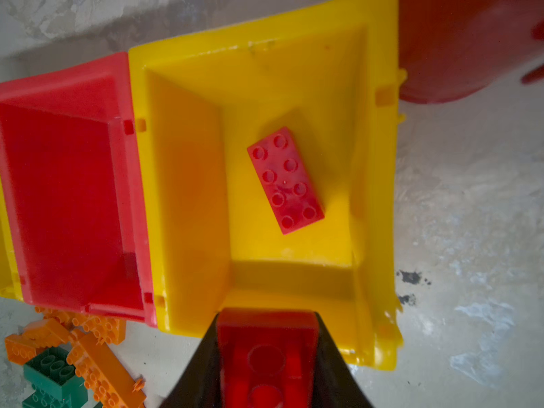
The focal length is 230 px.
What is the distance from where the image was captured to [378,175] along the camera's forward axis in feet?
0.306

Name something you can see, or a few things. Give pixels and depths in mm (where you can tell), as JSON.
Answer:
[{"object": "gripped red brick", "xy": [266, 353]}, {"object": "blurred red pencil cup", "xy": [472, 46], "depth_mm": 85}]

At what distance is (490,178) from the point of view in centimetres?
14.6

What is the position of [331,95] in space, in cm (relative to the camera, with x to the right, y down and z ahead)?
(4.0, -6.9, 15.8)

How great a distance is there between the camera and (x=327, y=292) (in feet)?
0.588

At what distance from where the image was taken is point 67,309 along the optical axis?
18.8 centimetres

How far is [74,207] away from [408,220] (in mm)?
267

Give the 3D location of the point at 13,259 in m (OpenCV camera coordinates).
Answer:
(-0.196, 0.040, 0.168)

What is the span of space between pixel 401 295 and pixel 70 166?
0.281 m

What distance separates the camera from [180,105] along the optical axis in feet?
0.452

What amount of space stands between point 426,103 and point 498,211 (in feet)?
0.255

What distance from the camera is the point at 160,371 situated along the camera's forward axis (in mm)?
250

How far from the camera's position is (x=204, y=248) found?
0.523 ft

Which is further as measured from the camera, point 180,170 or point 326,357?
point 180,170

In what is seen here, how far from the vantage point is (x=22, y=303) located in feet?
1.000

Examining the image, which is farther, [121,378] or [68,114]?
[121,378]

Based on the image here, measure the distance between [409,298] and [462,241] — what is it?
0.164ft

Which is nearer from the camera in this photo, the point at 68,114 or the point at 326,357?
the point at 326,357
